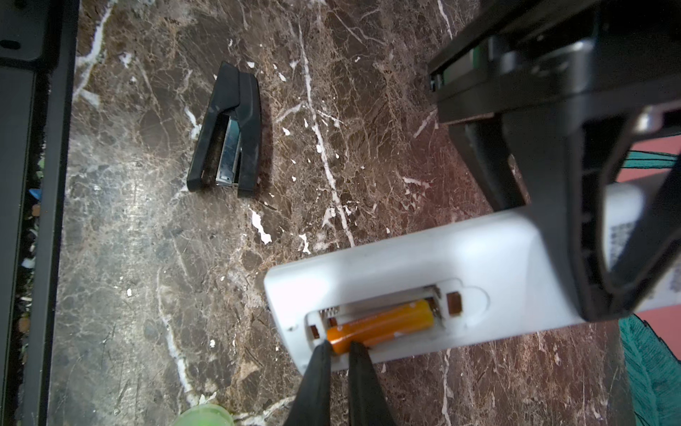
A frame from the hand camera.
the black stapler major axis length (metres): 0.096
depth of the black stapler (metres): 0.197
